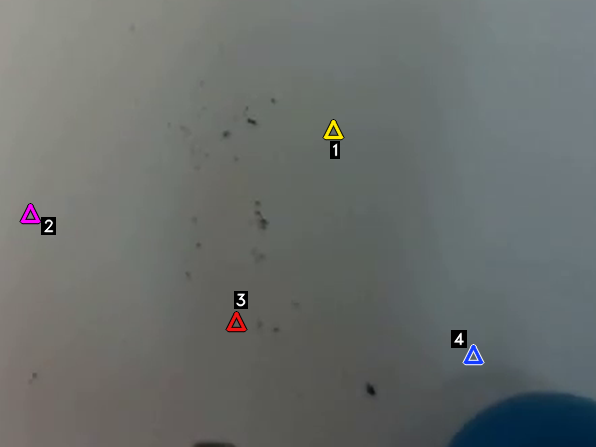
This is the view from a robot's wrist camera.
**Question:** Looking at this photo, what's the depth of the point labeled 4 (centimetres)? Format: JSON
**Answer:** {"result_cm": 17.3}

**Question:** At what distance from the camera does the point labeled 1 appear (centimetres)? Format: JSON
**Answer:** {"result_cm": 17.8}

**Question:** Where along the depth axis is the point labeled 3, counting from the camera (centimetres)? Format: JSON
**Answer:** {"result_cm": 17.4}

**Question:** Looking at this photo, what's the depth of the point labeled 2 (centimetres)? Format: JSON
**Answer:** {"result_cm": 17.5}

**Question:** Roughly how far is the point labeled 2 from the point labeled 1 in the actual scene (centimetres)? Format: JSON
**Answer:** {"result_cm": 6.7}

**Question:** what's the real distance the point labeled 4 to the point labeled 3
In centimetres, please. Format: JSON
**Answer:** {"result_cm": 5.1}

